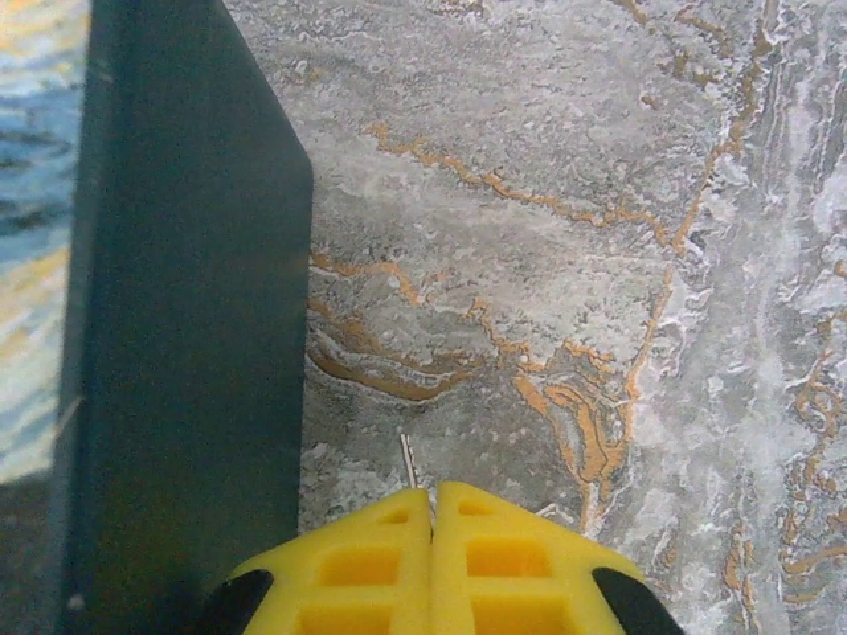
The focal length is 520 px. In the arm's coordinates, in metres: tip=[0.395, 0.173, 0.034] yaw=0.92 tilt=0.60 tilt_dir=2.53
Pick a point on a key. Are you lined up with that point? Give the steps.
Key: at (410, 461)
Where the gripper would land, going straight down: (433, 495)
Gap right in the picture ≈ -0.004 m
Gap up in the picture ≈ 0.007 m
Picture right, in the arm's axes = (cos(yaw), sin(yaw)) = (cos(0.92), sin(0.92)) = (0.606, 0.796)
Picture up, in the arm's axes = (-sin(yaw), cos(yaw)) = (-0.796, 0.606)
Move = gap right · picture right + gap up · picture up = -0.004 · (0.606, 0.796) + 0.007 · (-0.796, 0.606) = (-0.008, 0.001) m
Goal = tip + move = (0.395, 0.173) + (-0.008, 0.001) = (0.387, 0.174) m
Distance to move = √((-0.008)² + 0.001²) = 0.008 m
Lined up (within 0.02 m)? 0.008 < 0.02, so yes
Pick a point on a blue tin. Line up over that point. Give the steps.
Blue tin: at (184, 331)
Where the gripper would land, going straight down: (433, 495)
Gap right in the picture ≈ -0.026 m
Gap up in the picture ≈ 0.029 m
Picture right, in the arm's axes = (cos(yaw), sin(yaw)) = (cos(0.92), sin(0.92)) = (0.606, 0.796)
Picture up, in the arm's axes = (-sin(yaw), cos(yaw)) = (-0.796, 0.606)
Move = gap right · picture right + gap up · picture up = -0.026 · (0.606, 0.796) + 0.029 · (-0.796, 0.606) = (-0.039, -0.003) m
Goal = tip + move = (0.395, 0.173) + (-0.039, -0.003) = (0.356, 0.170) m
Distance to move = √((-0.039)² + (-0.003)²) = 0.039 m
Lined up before the move (within 0.02 m)? 0.039 ≥ 0.02, so no
